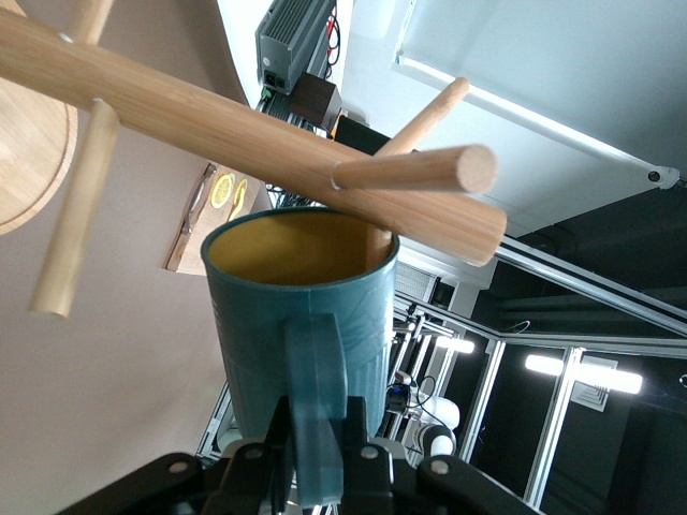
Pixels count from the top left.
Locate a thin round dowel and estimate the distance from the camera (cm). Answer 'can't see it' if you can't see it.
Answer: column 413, row 170, 12.0cm
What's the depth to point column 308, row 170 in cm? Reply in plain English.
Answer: 15.7cm from the camera.
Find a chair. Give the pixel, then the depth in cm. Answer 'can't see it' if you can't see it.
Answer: can't see it
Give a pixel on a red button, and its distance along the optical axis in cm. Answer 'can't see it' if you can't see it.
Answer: can't see it
